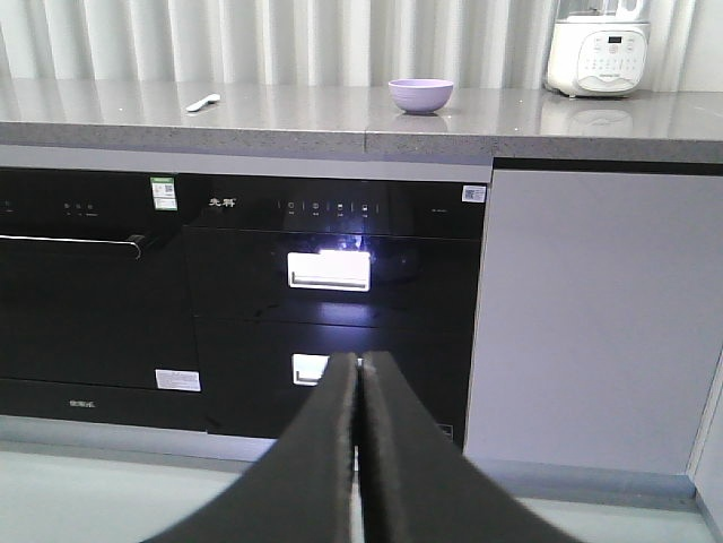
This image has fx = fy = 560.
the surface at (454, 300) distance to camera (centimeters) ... 110.9
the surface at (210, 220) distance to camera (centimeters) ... 110.1
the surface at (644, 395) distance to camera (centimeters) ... 114.0
